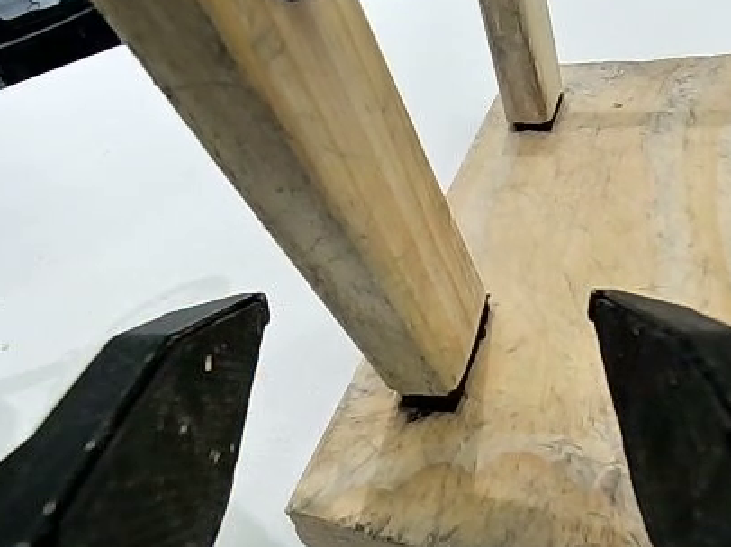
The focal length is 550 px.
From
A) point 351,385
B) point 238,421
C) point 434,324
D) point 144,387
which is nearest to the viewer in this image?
point 144,387

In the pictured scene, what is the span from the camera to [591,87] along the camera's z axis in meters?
0.229

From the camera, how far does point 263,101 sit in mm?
70

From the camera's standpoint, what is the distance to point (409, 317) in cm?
10.5

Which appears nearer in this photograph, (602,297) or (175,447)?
(175,447)

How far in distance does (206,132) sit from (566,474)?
3.67 inches

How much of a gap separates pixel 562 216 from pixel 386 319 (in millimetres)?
90

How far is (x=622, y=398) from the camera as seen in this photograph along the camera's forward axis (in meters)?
0.084

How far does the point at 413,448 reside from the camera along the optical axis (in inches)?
4.93

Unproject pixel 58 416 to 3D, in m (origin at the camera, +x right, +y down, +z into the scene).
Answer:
(-0.033, 0.016, 0.065)

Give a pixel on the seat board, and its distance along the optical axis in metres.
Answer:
(654, 220), 0.157 metres

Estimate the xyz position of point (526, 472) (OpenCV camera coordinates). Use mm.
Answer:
(34, 42, 113)

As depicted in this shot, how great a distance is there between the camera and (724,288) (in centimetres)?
13.1

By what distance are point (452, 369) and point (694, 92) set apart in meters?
0.169

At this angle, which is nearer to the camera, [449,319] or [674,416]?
[674,416]

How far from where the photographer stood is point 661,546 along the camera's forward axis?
70mm

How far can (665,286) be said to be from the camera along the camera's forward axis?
13.7 cm

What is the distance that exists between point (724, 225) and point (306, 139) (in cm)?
13.3
